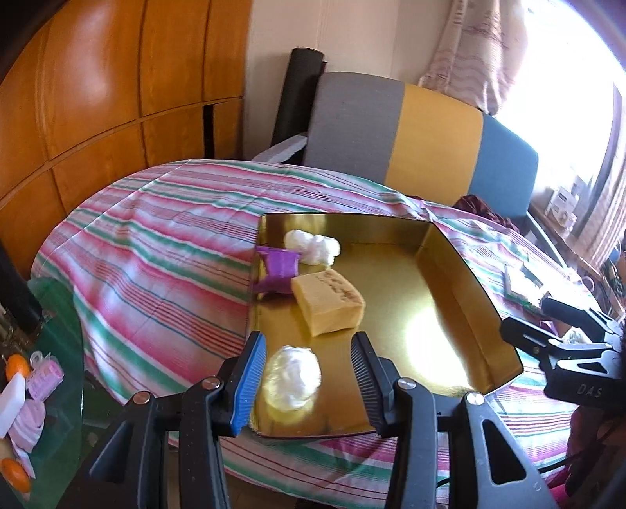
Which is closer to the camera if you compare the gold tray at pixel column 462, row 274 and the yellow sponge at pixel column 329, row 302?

the yellow sponge

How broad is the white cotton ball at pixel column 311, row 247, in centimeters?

4.0 cm

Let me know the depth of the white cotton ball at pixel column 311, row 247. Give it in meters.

0.306 m

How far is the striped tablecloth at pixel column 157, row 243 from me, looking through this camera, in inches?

13.2 in

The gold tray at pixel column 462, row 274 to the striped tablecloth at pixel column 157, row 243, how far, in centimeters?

46.5 cm

